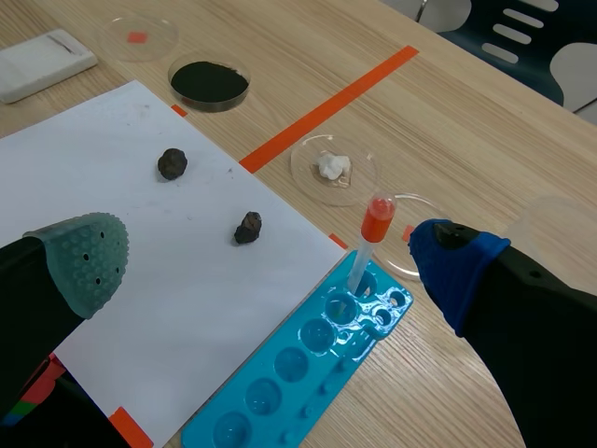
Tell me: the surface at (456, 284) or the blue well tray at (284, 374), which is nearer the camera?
the surface at (456, 284)
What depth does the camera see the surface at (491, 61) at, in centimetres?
~103.3 centimetres
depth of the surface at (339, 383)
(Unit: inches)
~9.9 inches
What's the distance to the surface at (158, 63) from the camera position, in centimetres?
~41.1 centimetres
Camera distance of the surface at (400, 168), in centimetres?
~38.3 centimetres
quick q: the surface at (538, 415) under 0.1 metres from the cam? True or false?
true
